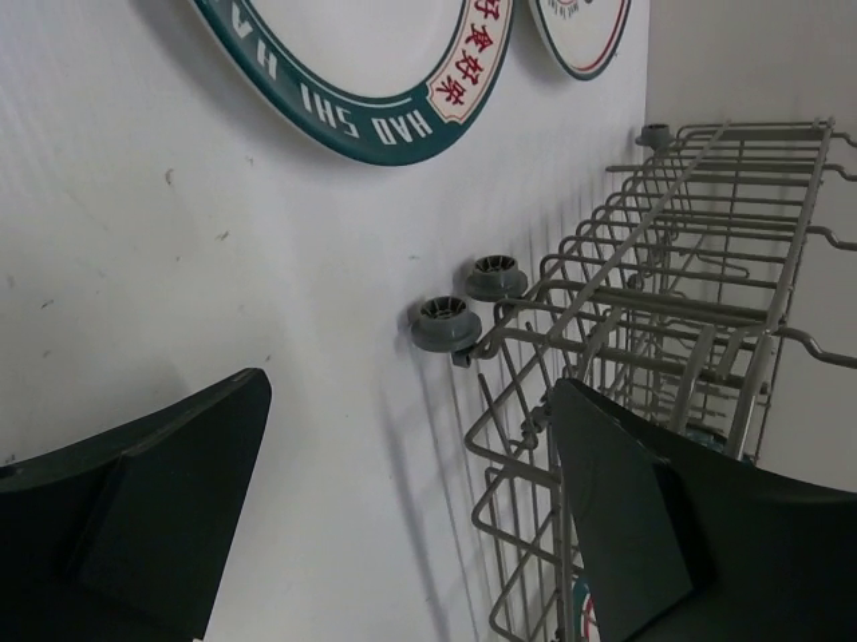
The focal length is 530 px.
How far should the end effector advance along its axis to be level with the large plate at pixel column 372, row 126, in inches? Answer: 4.4 in from the fingertips.
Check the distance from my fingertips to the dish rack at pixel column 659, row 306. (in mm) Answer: About 148 mm straight-line.
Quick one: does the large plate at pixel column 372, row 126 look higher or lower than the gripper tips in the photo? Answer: In the photo, the large plate at pixel column 372, row 126 appears higher than the gripper tips.
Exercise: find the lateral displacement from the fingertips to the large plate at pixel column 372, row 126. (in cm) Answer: For the large plate at pixel column 372, row 126: 1.7 cm left.
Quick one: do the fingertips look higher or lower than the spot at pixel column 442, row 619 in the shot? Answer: In the shot, the fingertips appear higher than the spot at pixel column 442, row 619.
